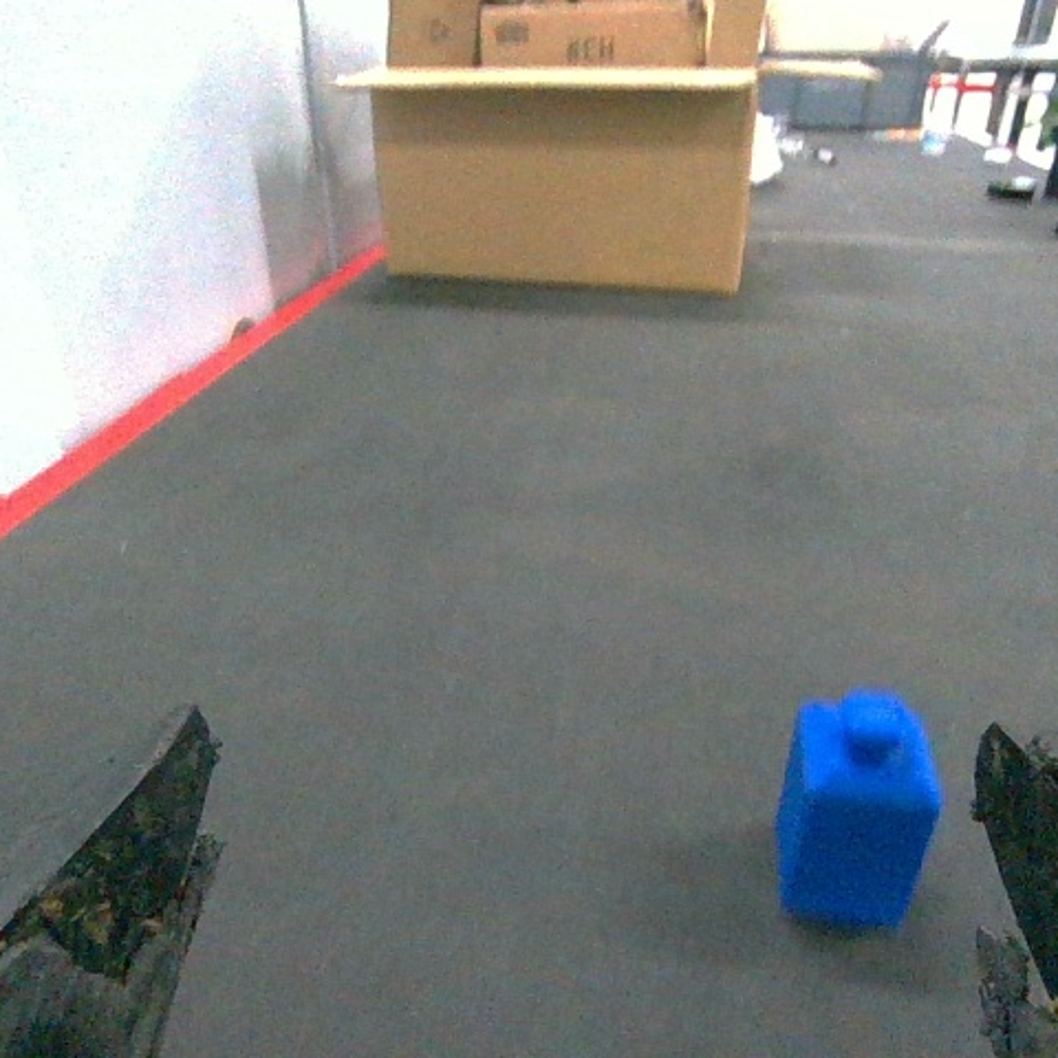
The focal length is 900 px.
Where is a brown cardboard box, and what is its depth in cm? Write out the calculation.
Location: (640, 42)
Endpoints: (481, 34), (704, 34)
Size in the image = 704 - 481 = 223 px
Real size ~ 25.3 cm
Distance = focal length * real size / size in the image = 900 * 25.3 / 223 = 102.1 cm
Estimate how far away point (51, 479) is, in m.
0.693
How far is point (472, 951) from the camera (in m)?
0.335
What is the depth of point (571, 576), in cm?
55.3
